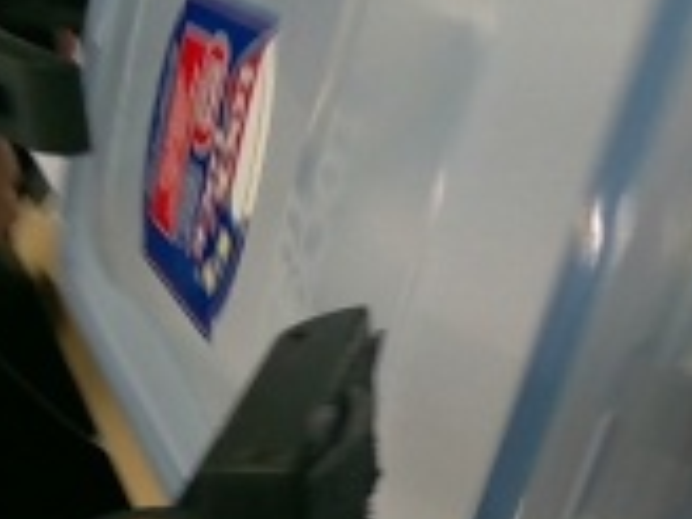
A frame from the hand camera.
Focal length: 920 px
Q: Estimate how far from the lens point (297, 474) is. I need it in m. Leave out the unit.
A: 0.069
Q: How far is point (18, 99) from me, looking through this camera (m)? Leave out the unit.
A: 0.219
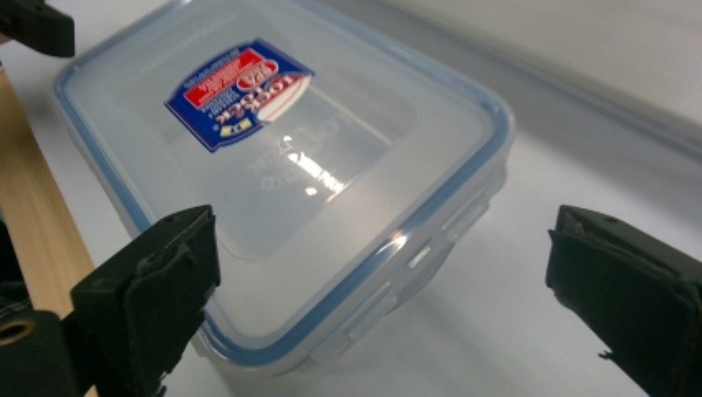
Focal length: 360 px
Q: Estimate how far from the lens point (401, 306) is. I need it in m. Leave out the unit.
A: 0.162
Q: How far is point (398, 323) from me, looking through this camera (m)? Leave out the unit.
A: 0.159
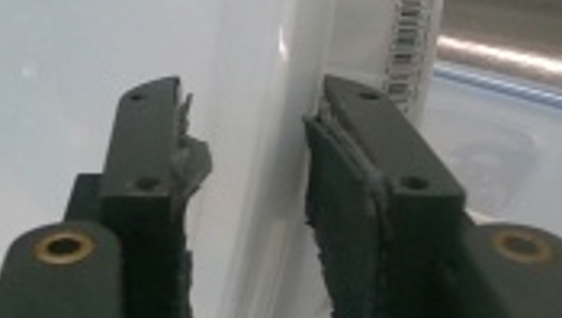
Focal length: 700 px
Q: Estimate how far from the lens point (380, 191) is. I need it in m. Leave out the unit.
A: 0.079
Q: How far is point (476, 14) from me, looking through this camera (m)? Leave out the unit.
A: 1.739
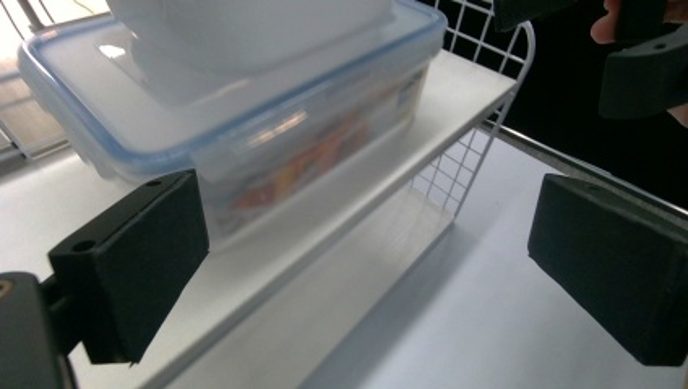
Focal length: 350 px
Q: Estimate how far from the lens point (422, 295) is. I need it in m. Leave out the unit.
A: 0.377
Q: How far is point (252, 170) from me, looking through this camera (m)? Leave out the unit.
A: 0.149
